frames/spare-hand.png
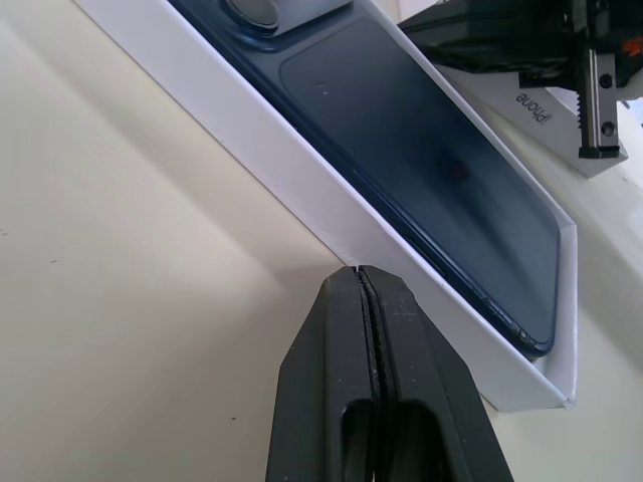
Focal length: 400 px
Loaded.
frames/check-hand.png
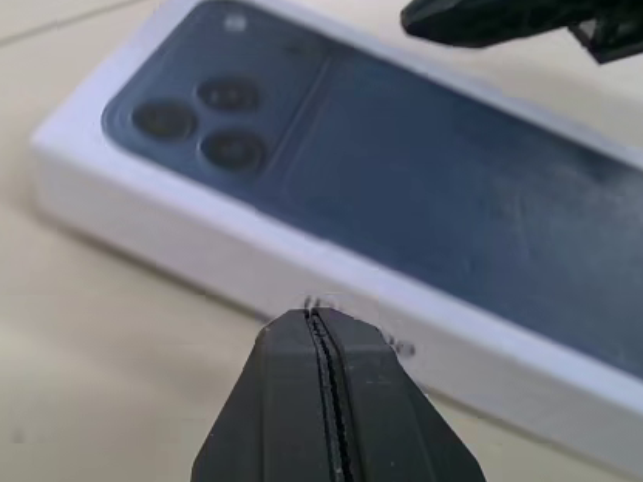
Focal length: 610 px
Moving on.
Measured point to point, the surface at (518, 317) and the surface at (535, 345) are seven millimetres apart.
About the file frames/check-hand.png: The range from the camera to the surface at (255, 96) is one hundred sixty-two millimetres.
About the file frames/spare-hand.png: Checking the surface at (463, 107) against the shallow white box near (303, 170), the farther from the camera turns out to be the surface at (463, 107).
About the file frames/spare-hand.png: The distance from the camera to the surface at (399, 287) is eighty millimetres.
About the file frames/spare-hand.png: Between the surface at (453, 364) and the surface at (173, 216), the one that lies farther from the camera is the surface at (173, 216).
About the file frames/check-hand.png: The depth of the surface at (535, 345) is one hundred thirty-two millimetres.
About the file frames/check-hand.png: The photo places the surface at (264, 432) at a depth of sixty-five millimetres.
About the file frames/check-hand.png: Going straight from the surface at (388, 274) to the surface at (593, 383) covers forty-seven millimetres.
